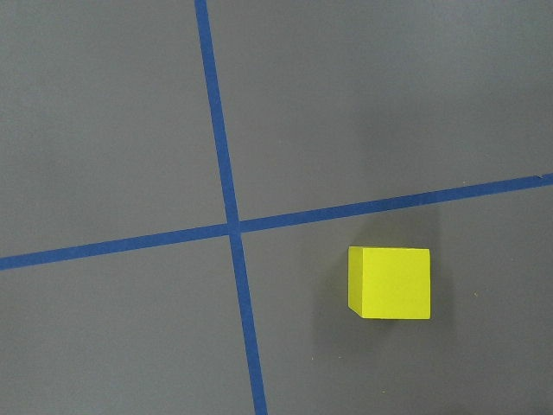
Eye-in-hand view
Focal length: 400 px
[INFO] which nearer pixel [397, 257] vs pixel [157, 130]: pixel [397, 257]
[INFO] distance between pixel [276, 360] and pixel [272, 333]: 0.02 m
[INFO] pixel [41, 187] range from camera: 0.33 m
[INFO] pixel [61, 241] camera range: 0.33 m
